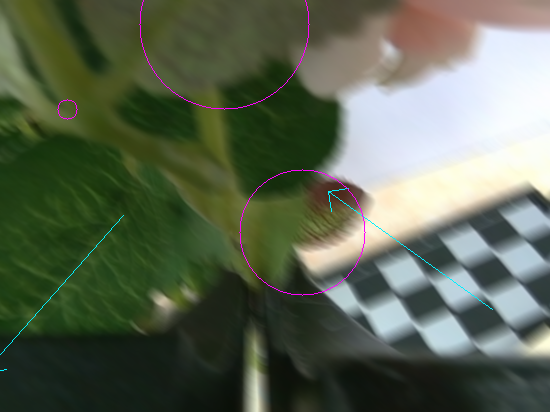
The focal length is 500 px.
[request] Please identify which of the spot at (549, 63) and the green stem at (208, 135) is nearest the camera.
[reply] green stem at (208, 135)
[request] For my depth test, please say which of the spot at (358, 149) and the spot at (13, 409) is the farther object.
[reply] spot at (358, 149)
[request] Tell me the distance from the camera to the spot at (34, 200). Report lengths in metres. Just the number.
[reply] 0.100
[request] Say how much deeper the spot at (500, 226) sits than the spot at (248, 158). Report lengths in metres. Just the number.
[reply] 0.432
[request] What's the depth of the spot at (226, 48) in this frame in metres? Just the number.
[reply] 0.064
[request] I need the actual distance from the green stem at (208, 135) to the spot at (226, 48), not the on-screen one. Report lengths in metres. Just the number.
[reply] 0.019
